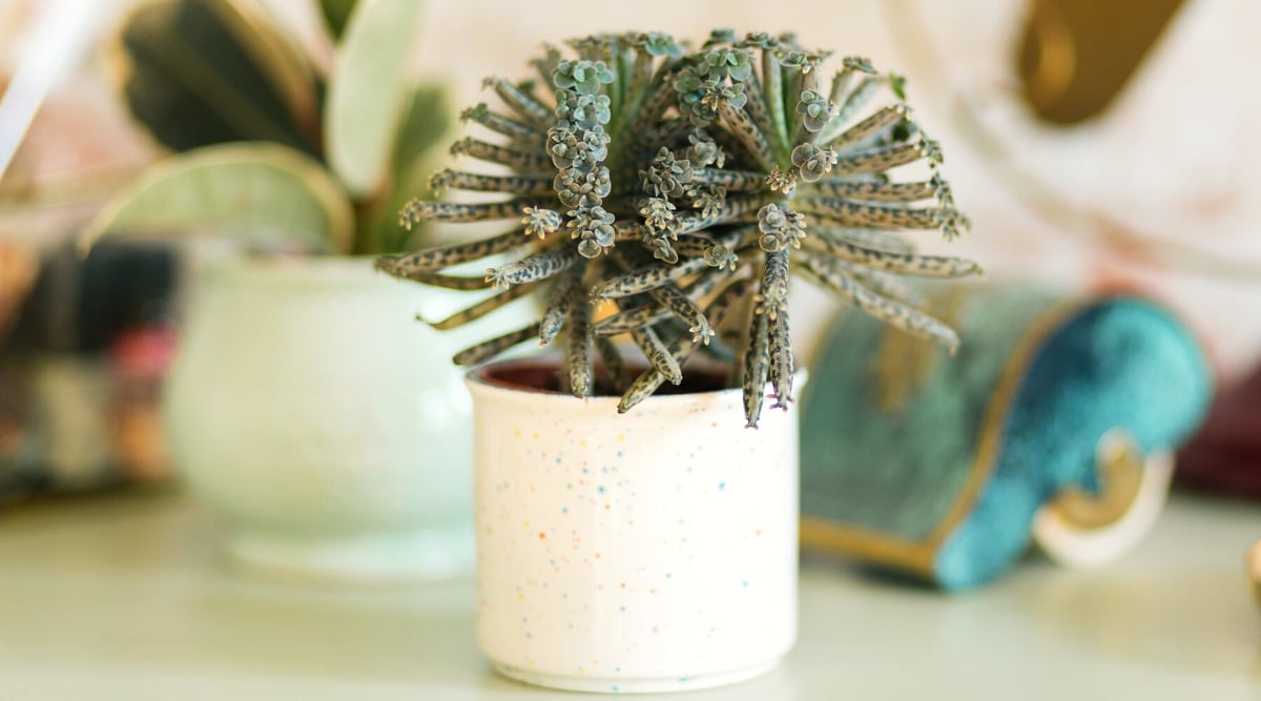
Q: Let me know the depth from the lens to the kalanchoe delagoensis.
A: 61.2 cm
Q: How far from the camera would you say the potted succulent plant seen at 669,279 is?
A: 61.6 cm
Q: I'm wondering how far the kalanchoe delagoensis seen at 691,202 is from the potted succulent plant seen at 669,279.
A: 2.4 cm
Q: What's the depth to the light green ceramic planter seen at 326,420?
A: 76.3 cm
